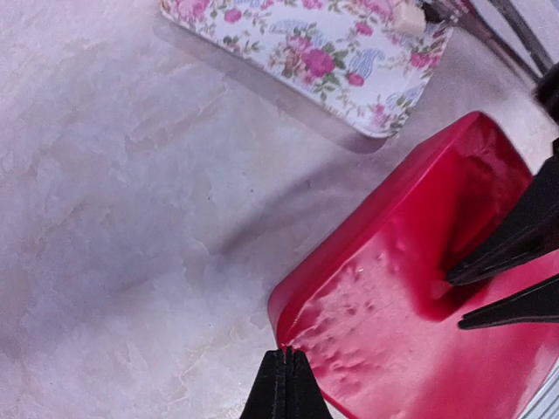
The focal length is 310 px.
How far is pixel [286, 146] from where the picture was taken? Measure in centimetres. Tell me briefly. Depth: 20.3 cm.
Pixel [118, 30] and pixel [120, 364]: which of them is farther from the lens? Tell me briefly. My answer is pixel [118, 30].
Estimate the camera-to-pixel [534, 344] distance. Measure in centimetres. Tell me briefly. About 13.8 cm from the camera.
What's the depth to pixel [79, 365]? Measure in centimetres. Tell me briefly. Looks like 17.1 cm.
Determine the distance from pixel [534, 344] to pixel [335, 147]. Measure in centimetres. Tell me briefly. About 19.3 cm, straight-line.
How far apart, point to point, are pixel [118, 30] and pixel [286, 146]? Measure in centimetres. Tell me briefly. Roughly 17.7 cm.
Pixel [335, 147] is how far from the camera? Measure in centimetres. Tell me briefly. About 20.7 cm.
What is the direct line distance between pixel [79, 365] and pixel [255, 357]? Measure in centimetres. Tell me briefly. 13.1 cm
